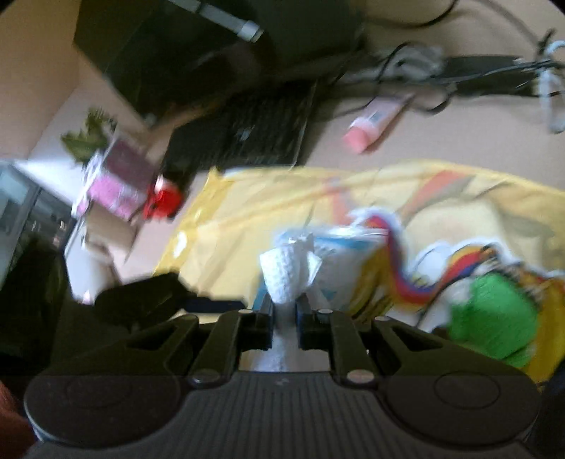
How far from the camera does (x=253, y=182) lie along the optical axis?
0.36 metres

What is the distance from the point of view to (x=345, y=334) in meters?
0.08

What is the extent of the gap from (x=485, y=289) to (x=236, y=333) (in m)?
0.14

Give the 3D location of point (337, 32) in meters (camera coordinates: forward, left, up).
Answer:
(0.188, -0.049, 0.196)

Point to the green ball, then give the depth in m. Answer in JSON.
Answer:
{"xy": [494, 318], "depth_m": 0.114}

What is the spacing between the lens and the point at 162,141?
30.75 inches

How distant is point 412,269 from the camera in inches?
7.58

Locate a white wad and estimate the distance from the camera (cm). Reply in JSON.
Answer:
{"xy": [286, 279], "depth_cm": 13.1}

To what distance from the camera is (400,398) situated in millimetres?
47

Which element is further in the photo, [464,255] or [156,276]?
[156,276]

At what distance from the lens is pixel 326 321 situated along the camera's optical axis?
0.306 feet

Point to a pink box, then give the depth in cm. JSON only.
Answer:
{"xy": [117, 184], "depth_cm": 52.3}

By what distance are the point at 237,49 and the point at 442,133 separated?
27.0 cm

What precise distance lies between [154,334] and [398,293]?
0.577 ft

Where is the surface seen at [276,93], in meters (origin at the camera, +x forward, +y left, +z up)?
(0.349, 0.013, 0.219)

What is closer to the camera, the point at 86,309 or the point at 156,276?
the point at 86,309

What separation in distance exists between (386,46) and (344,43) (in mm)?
177

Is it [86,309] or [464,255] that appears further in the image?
[464,255]

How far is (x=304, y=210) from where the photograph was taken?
0.932 ft

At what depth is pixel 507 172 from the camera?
0.17 meters
